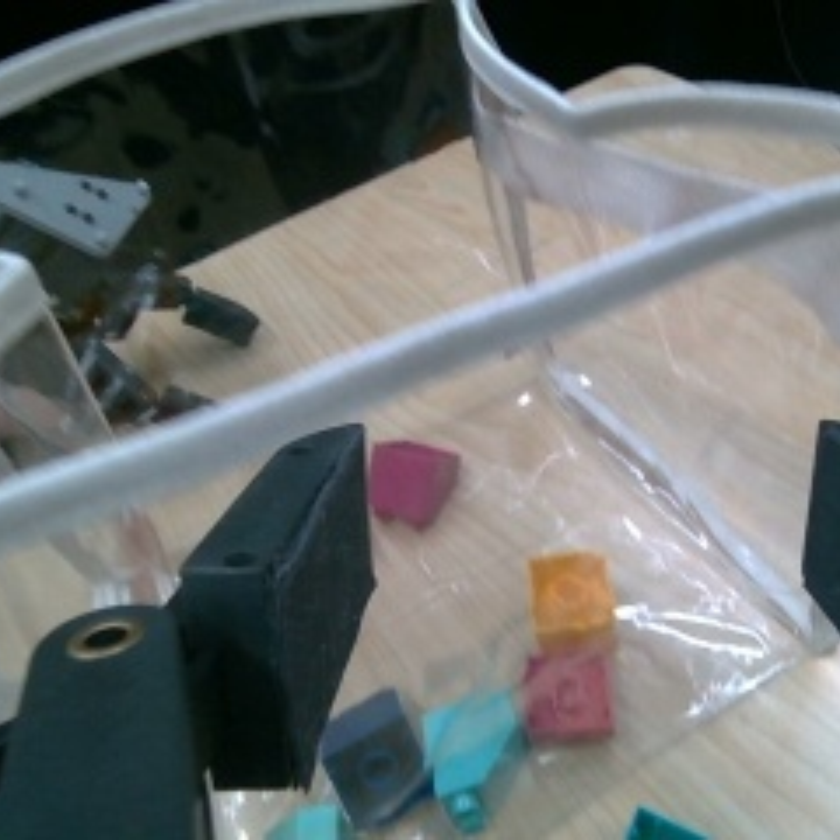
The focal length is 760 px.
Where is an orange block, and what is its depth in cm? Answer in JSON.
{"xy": [572, 603], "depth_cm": 29.5}
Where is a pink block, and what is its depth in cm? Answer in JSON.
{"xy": [568, 680], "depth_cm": 28.5}
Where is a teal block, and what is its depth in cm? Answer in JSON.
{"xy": [470, 729], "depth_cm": 25.6}
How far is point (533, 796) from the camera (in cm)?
27.0
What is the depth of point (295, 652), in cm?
7.2
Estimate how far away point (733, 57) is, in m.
1.591
